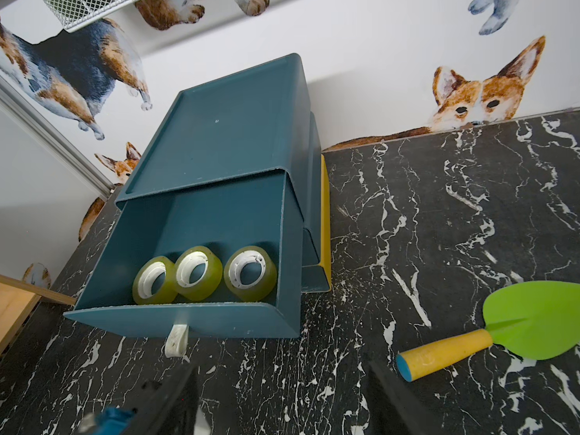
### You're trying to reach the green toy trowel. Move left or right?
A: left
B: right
B

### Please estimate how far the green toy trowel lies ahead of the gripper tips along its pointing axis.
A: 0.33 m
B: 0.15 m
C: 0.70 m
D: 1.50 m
B

